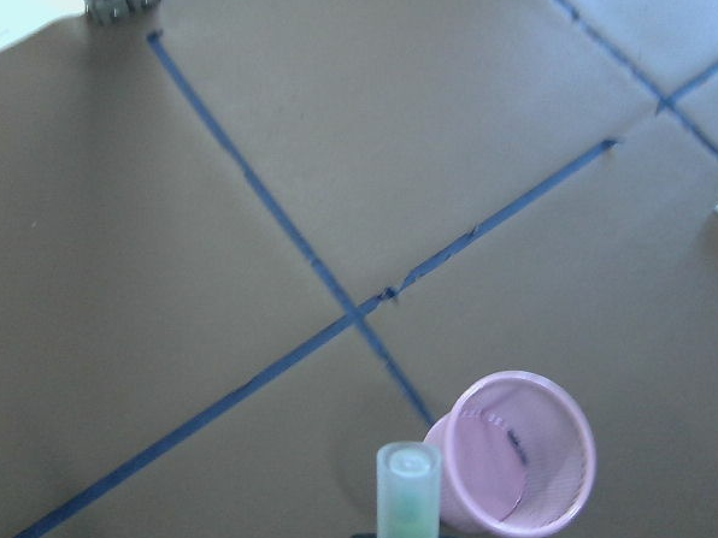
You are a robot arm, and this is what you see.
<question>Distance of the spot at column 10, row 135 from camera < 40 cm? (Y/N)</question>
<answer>N</answer>
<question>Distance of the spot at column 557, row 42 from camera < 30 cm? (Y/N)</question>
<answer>N</answer>
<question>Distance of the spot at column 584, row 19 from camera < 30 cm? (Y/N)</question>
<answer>N</answer>
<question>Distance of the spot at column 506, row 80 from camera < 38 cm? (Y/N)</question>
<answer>N</answer>
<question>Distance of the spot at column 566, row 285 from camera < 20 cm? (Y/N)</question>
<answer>N</answer>
